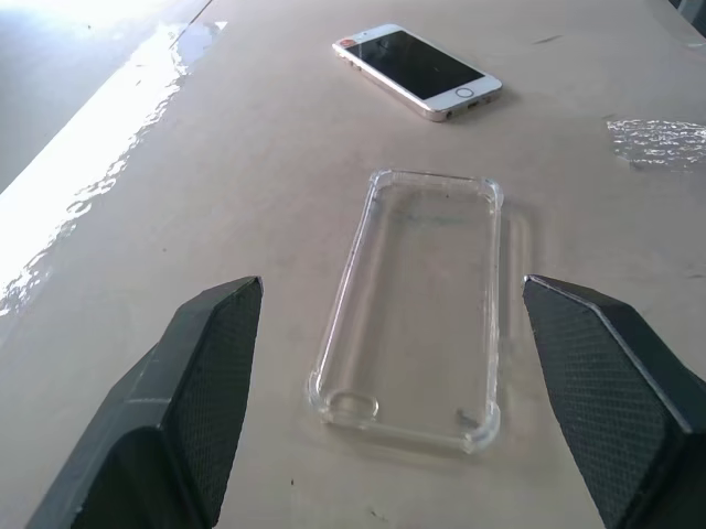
How far is the spot at [195, 273] from where the picture was taken (centimetres)?
=> approximately 18.0 cm
Find the distance between the spot at [458, 169] and the spot at [519, 234]. In centimetres, please.
=> approximately 4.9 cm
Find the distance between the spot at [458, 169] and the camera. In centimetres, please.
=> approximately 21.5 cm
